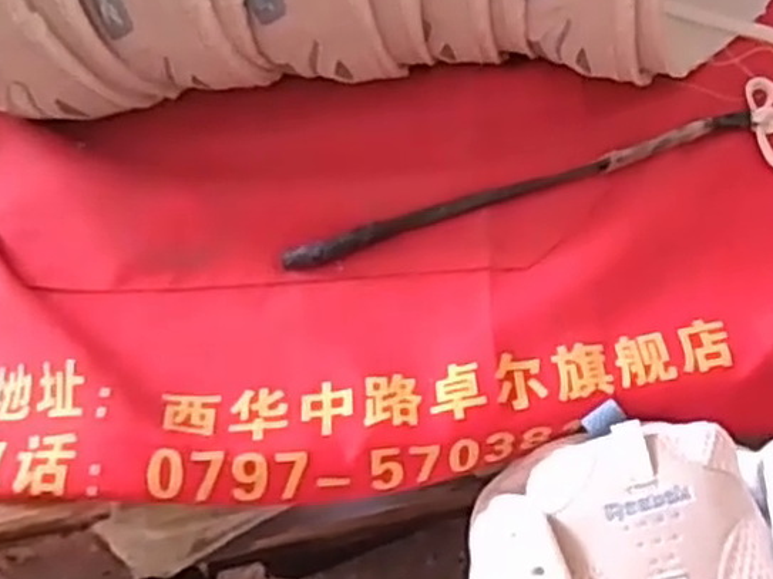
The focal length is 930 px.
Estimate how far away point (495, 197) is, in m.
0.42
